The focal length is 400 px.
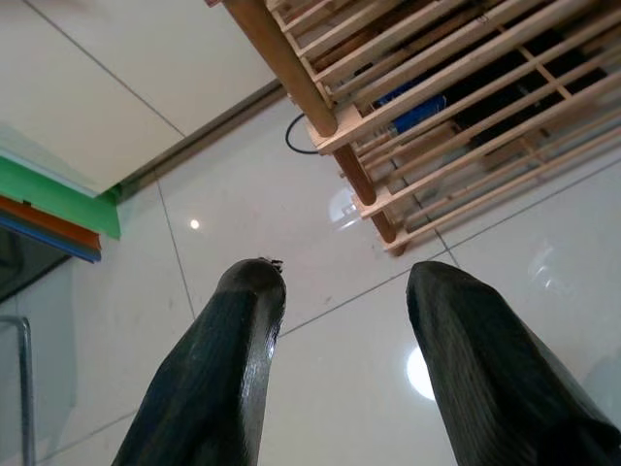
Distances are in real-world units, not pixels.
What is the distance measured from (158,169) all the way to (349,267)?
2.050 feet

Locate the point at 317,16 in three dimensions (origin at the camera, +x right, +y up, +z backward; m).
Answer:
(0.000, 0.232, -0.419)

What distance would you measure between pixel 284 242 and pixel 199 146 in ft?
1.264

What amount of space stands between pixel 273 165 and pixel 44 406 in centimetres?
87.6

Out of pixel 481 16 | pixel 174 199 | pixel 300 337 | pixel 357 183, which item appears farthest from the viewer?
pixel 174 199

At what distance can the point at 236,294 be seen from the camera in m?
0.076

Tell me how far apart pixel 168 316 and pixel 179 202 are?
295 millimetres

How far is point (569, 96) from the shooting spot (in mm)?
525

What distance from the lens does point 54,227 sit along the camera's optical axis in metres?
0.959

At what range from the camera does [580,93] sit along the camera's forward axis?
1.670 ft

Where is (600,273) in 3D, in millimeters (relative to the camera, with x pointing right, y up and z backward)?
(472, -69, -652)

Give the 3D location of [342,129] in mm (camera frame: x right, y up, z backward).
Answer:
(25, 103, -395)

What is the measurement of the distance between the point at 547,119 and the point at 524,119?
0.051 m

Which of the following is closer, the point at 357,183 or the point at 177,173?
the point at 357,183

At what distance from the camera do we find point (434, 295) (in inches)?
3.35

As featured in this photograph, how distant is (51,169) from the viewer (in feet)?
2.955

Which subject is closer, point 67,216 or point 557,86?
point 557,86

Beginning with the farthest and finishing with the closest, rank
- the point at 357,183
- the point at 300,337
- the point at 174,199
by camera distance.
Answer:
the point at 174,199 > the point at 300,337 > the point at 357,183

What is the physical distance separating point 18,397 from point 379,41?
125.0cm

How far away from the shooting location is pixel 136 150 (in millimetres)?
941

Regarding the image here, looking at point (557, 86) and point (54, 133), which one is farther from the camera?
point (54, 133)

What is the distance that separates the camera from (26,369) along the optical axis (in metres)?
1.074

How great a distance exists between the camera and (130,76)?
0.787 meters
